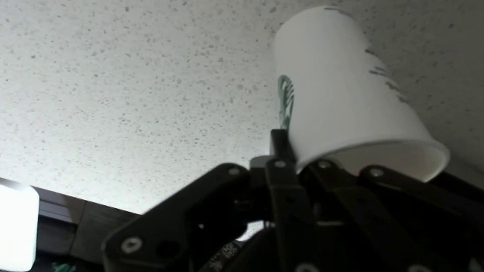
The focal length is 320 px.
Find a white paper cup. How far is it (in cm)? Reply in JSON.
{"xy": [350, 121], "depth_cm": 13.0}
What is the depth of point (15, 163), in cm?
38.5
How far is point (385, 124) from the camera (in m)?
0.128
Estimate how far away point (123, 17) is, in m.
0.236
